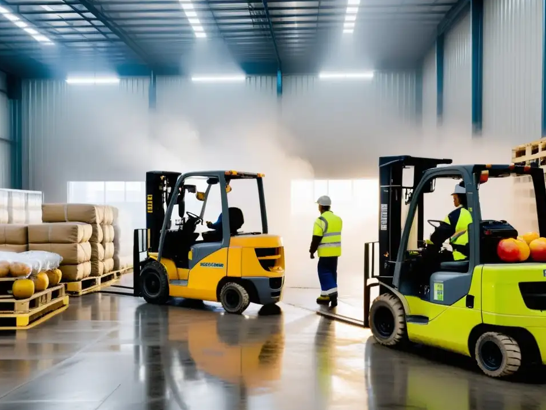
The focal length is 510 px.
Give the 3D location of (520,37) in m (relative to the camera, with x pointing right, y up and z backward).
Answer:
(3.94, 2.67, -8.07)

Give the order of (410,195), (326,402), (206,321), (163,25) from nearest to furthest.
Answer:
(326,402) < (410,195) < (206,321) < (163,25)

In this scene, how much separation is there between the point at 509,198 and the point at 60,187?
12.0 m

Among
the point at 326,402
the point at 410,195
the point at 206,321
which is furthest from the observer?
the point at 206,321

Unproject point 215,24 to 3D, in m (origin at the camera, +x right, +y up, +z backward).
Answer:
(-1.36, 4.29, -12.14)

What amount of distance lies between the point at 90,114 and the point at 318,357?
12.4m

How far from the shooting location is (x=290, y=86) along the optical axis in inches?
571

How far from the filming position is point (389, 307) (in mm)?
5040

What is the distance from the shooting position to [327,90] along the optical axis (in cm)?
1434

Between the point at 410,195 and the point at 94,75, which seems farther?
the point at 94,75

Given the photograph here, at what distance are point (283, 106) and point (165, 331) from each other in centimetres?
973

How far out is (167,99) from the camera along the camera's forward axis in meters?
14.8

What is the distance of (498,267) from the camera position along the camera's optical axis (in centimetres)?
399

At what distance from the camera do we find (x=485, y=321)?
406cm

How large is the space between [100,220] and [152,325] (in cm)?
378

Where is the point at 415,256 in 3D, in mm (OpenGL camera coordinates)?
(1403, -507, -4993)

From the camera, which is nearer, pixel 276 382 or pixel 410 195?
pixel 276 382

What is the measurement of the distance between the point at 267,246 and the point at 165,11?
7048mm

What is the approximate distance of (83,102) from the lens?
49.3ft

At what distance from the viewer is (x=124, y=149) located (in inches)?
576

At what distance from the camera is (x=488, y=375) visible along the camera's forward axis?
420 centimetres

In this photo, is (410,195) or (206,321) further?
(206,321)

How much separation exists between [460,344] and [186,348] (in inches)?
103
